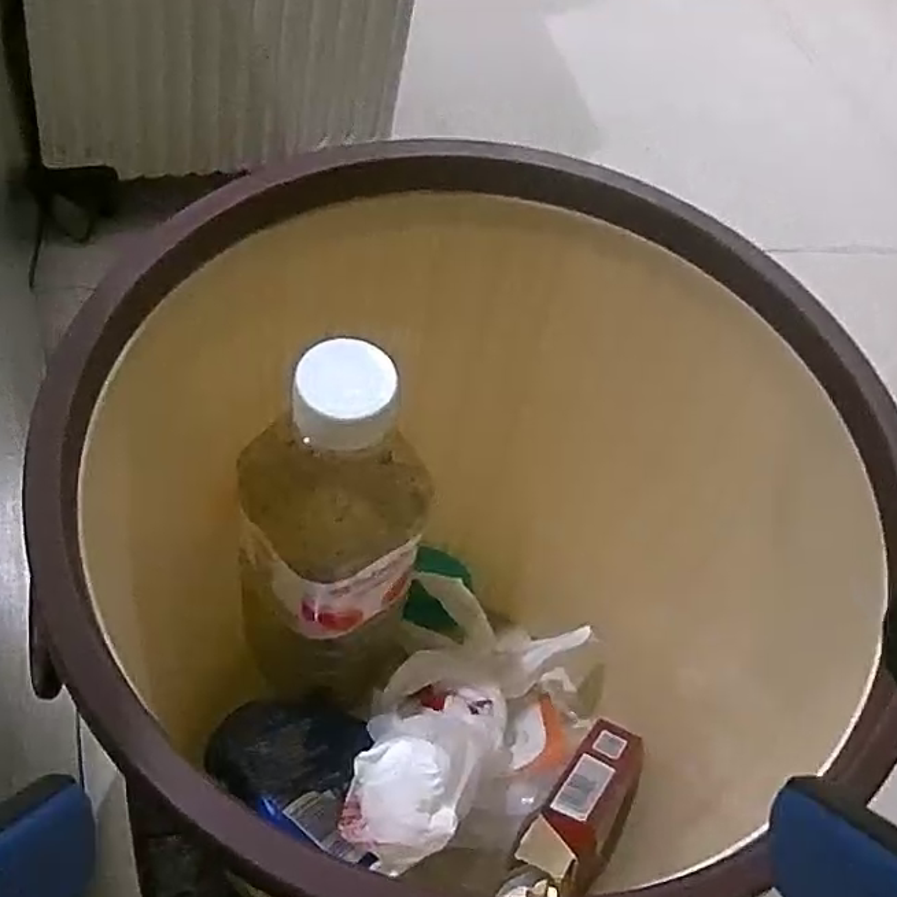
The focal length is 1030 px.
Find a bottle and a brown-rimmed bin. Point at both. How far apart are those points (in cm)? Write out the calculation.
Bottle: pixel (331, 490), depth ~ 33.4 cm
Brown-rimmed bin: pixel (650, 434), depth ~ 36.4 cm
Gap in the image plane ~ 11.4 cm
Depth gap = 36.4 - 33.4 = 3.0 cm
Distance = sqrt(gap in the image plane**2 + depth gap**2) = sqrt(11.4**2 + 3.0**2) = 11.8 cm
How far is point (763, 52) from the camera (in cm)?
130.8
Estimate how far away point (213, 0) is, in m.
0.753
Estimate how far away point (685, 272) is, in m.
0.321
